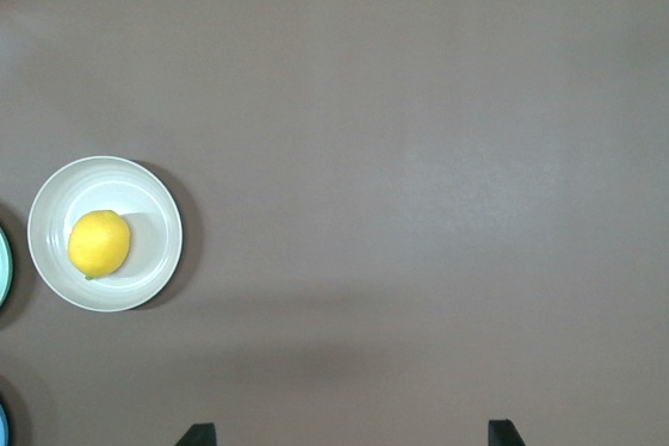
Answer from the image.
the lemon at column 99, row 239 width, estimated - 8 centimeters.
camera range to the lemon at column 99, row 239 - 55 centimeters.
